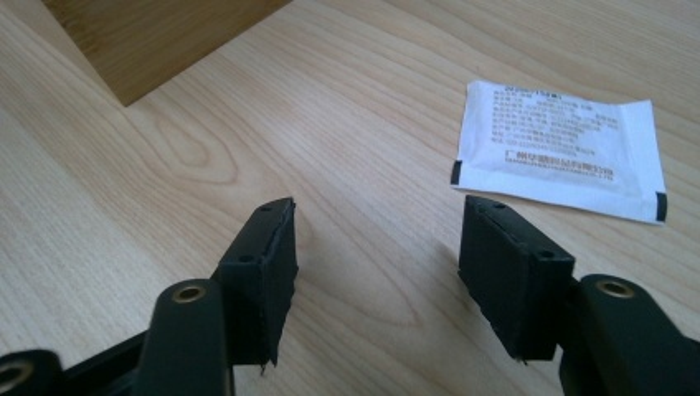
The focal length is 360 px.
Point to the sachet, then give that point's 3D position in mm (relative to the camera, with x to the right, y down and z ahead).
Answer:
(562, 152), at (73, -16, 123)

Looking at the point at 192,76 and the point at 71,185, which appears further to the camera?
the point at 192,76

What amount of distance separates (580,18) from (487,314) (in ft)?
0.53

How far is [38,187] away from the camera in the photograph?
0.404 feet

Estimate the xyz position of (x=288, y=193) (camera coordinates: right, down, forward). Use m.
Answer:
(-0.021, -0.001, 0.122)

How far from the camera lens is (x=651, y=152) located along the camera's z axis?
0.417 feet

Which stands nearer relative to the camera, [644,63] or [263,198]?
[263,198]

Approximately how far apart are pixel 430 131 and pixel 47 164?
0.14 m

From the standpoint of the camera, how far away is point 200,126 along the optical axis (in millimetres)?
137

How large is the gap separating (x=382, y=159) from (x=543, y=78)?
0.08 m

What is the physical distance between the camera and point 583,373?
0.06 m

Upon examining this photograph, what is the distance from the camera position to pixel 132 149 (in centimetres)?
13.1

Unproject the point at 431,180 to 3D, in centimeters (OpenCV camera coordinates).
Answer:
(2.8, -0.6, 12.4)

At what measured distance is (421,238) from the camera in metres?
0.11

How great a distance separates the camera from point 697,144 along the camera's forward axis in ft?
0.43

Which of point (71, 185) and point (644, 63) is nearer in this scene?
point (71, 185)

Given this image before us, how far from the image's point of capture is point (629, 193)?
118 mm

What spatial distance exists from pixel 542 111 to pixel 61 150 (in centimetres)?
17.6
